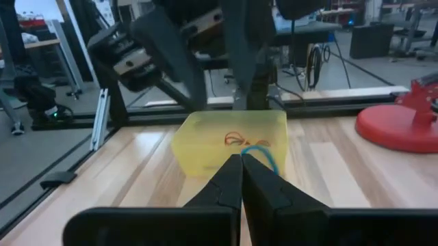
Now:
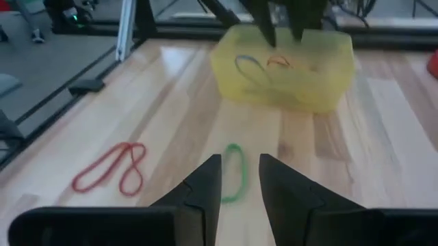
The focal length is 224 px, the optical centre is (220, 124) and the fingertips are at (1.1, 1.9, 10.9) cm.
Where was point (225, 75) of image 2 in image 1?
[185, 156]
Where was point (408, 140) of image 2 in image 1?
[345, 192]
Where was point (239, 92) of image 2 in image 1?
[200, 169]
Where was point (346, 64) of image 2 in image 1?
[284, 134]
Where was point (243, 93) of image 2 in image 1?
[204, 169]
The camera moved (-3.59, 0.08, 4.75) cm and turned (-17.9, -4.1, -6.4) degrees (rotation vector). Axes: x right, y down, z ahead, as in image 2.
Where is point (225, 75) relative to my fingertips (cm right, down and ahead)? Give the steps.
Same point in image 1: (185, 156)
Lens distortion: small
Corrected for the turn = (185, 156) rotated by (17.9, 4.1, 6.4) degrees = (202, 82)
Disparity in x = 202 - 225 = -23 px
Pixels from centre = 202 - 220 = -18 px
Depth = (focal length · move right - pixels from centre · move ahead) / disparity = (224 · (-3.59) - (-18) · 4.75) / (-23) = (-804.16 - (-85.5)) / (-23) = -718.66 / (-23) = 31.2 cm
Right of the camera = (x - centre x) · depth / focal length = (225 - 220) · 31.2 / 224 = 0.7 cm
Down from the camera = (y - centre y) · depth / focal length = (75 - 124) · 31.2 / 224 = -6.8 cm
Offset = (right, down, depth) - fingertips = (0.7, -6.8, 31.2) - (1.1, 1.9, 10.9) = (-0.4, -8.7, 20.3) cm
If I closed now, would that point be between the fingertips? no
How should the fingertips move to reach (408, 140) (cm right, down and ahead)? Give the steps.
Same point in image 1: (345, 192)
Lens distortion: small
Corrected for the turn = (345, 192) rotated by (17.9, 4.1, 6.4) degrees = (355, 135)
Disparity in x = 355 - 408 = -53 px
Pixels from centre = 355 - 220 = 135 px
Depth = (focal length · move right - pixels from centre · move ahead) / disparity = (224 · (-3.59) - 135 · 4.75) / (-53) = (-804.16 - 641.25) / (-53) = -1445.41 / (-53) = 27.3 cm
Right of the camera ≈ 23.3 cm
Down from the camera ≈ 2.0 cm
Offset = (right, down, depth) - fingertips = (23.3, 2.0, 27.3) - (1.1, 1.9, 10.9) = (22.2, 0.1, 16.4) cm
If I closed now, would that point be between the fingertips? no
